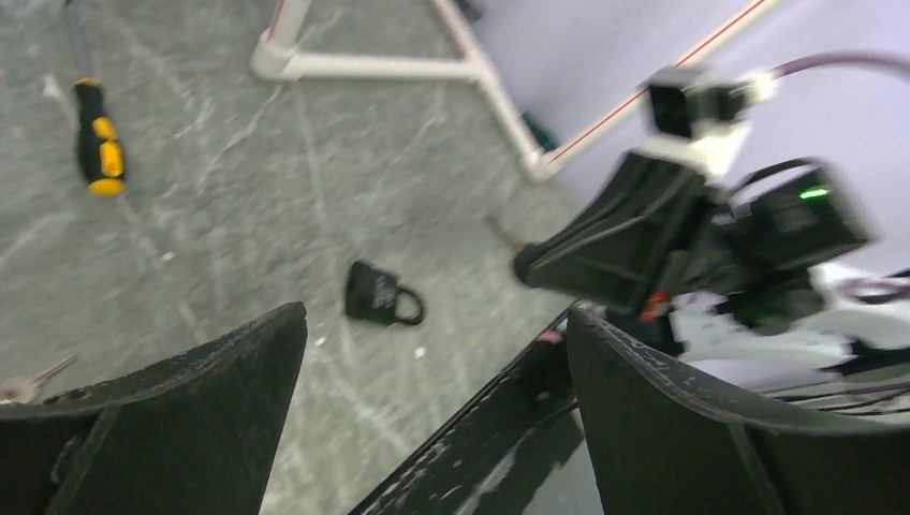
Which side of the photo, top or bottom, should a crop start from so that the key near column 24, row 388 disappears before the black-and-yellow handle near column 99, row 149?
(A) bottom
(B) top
A
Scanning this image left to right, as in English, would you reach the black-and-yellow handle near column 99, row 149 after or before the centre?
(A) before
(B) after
A
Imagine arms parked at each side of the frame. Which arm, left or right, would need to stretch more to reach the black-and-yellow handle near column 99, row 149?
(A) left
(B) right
B
